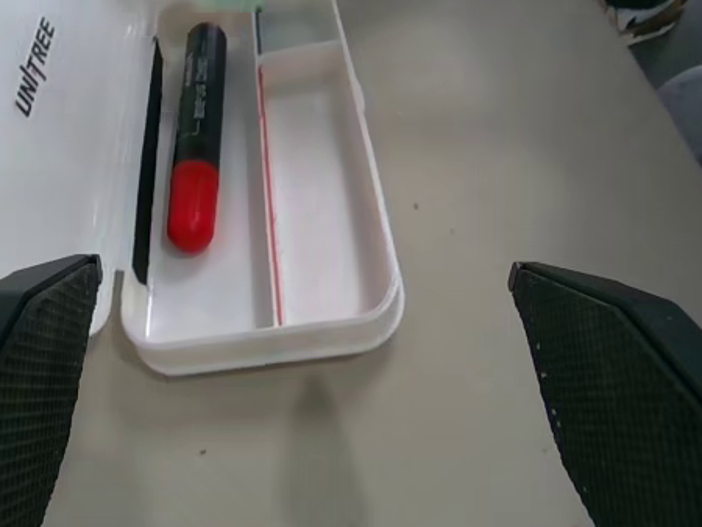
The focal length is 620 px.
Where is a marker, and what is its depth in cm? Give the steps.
Pixel: (200, 105)
Opposite edges: (177, 136), (220, 140)
Size in the image = sqrt((220 - 177)**2 + (140 - 136)**2) = 43 px
Real size ~ 1.6 cm
Distance = focal length * real size / size in the image = 620 * 1.6 / 43 = 23.1 cm
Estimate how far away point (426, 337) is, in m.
0.175
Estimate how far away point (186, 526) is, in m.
0.157
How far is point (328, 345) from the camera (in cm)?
17.1
